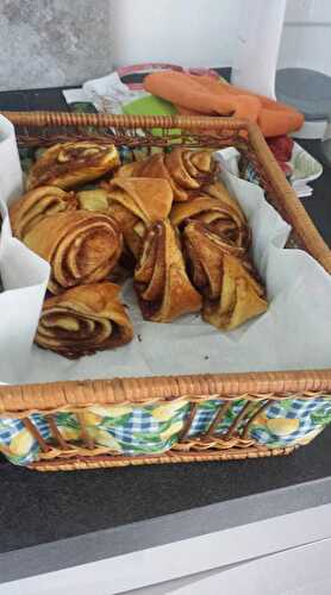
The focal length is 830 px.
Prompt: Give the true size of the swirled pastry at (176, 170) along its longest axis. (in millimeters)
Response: 89 millimeters.

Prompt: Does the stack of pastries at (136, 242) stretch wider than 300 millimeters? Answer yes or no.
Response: No.

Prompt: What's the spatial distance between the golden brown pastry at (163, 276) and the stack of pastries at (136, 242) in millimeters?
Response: 47 millimeters.

